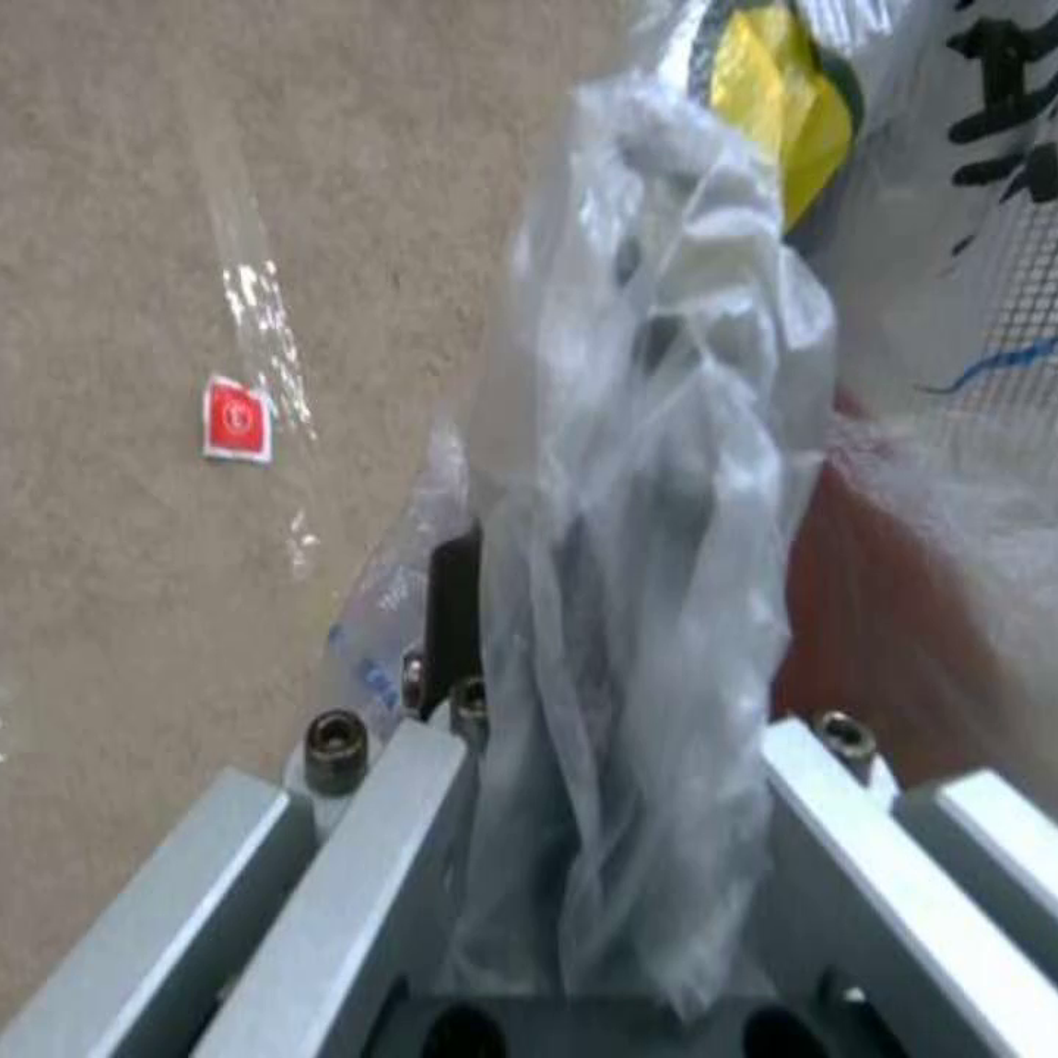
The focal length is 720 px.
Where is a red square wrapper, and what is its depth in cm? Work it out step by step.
Location: (238, 419)
Edge pixels: (203, 419), (271, 419)
Span in pixels = 271 - 203 = 68 px
True span ≈ 4.7 cm
Distance = focal length · true span / span in pixels = 720 · 4.7 / 68 = 49.8 cm
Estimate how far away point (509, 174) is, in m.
0.71
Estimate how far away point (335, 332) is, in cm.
58.5
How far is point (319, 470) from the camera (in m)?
0.54
